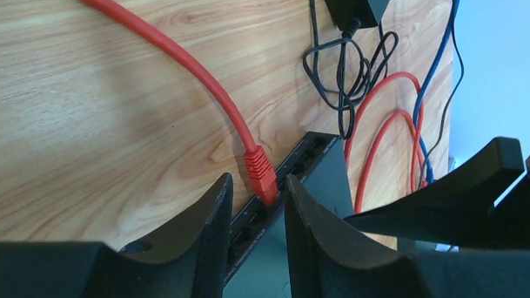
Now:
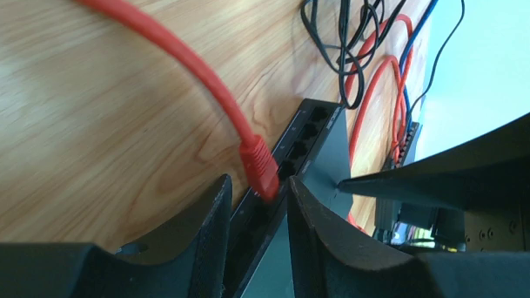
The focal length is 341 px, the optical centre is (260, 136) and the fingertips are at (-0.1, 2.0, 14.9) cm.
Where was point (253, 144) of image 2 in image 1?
[254, 151]
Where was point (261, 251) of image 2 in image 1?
[257, 240]
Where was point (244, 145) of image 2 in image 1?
[248, 151]
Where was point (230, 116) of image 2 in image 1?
[235, 124]
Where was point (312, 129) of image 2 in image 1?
[311, 153]
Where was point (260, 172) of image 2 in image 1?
[260, 175]
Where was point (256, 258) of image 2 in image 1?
[252, 245]
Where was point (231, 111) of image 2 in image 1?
[235, 120]
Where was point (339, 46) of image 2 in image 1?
[338, 90]
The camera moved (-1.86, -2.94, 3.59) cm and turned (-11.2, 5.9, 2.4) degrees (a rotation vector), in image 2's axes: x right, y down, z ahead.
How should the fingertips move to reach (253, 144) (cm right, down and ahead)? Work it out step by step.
In image 1: (254, 151)
Lens distortion: small
Corrected for the turn = (254, 151) rotated by (11.2, -5.9, -2.4) degrees = (218, 85)
Disparity in y = 85 - 144 = -59 px
Pixels from centre = 85 - 136 = -51 px
Depth = (focal length * move down - pixels from centre * move ahead) / disparity = (341 * (-2.94) - (-51) * 3.59) / (-59) = (-1002.54 - (-183.09)) / (-59) = -819.45 / (-59) = 13.9 cm
Right of the camera = (x - centre x) * depth / focal length = (253 - 260) * 13.9 / 341 = -0.3 cm
Down from the camera = (y - centre y) * depth / focal length = (144 - 136) * 13.9 / 341 = 0.3 cm
From the fingertips = (right, down, depth) - fingertips = (-0.3, 0.3, 13.9) - (-0.1, 2.0, 14.9) = (-0.2, -1.7, -1.0) cm
If I closed now, would that point be between the fingertips? no
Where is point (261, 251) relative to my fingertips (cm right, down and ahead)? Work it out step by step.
In image 1: (257, 240)
Lens distortion: small
Corrected for the turn = (257, 240) rotated by (11.2, -5.9, -2.4) degrees = (225, 171)
Disparity in y = 171 - 251 = -80 px
Pixels from centre = 171 - 136 = 35 px
Depth = (focal length * move down - pixels from centre * move ahead) / disparity = (341 * (-2.94) - 35 * 3.59) / (-80) = (-1002.54 - 125.65) / (-80) = -1128.19 / (-80) = 14.1 cm
Right of the camera = (x - centre x) * depth / focal length = (261 - 260) * 14.1 / 341 = 0.0 cm
Down from the camera = (y - centre y) * depth / focal length = (251 - 136) * 14.1 / 341 = 4.8 cm
From the fingertips = (right, down, depth) - fingertips = (0.0, 4.8, 14.1) - (-0.1, 2.0, 14.9) = (0.1, 2.8, -0.8) cm
If I closed now, would that point be between the fingertips? maybe
